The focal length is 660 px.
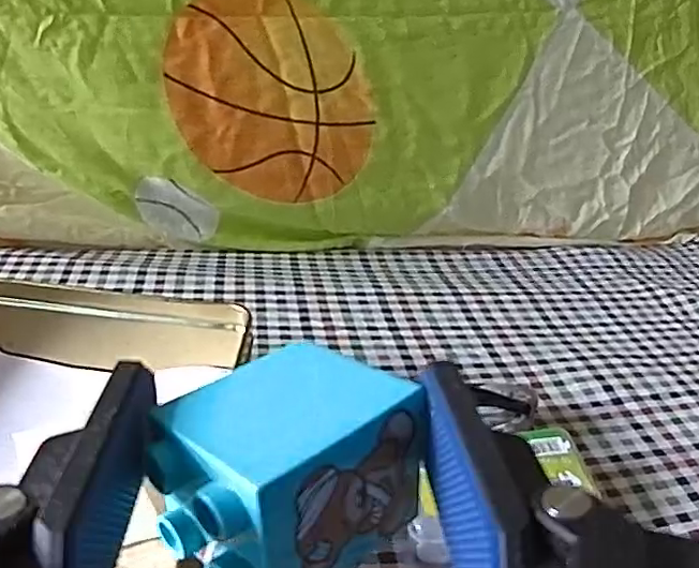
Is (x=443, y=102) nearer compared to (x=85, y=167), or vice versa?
(x=85, y=167)

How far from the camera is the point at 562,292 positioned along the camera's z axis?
47.8cm

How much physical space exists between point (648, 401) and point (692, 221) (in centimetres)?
32.0

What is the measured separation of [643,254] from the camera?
1.818ft

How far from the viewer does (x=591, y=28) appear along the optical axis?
1.587 feet

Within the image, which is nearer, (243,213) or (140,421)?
(140,421)

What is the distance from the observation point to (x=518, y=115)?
496 millimetres

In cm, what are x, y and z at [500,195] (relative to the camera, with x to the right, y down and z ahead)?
(12.4, -7.0, 52.3)

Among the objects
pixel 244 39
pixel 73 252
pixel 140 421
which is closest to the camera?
pixel 140 421

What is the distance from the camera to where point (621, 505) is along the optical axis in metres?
0.262

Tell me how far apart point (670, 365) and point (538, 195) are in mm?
203

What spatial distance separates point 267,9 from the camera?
0.415 metres

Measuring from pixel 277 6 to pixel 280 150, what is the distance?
10.2 cm

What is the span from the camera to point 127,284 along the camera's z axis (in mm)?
435

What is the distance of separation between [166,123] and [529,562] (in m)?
0.408

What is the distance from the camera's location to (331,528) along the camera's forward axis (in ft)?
0.341

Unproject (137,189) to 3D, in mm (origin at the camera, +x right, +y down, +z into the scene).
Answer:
(-154, -68, 457)
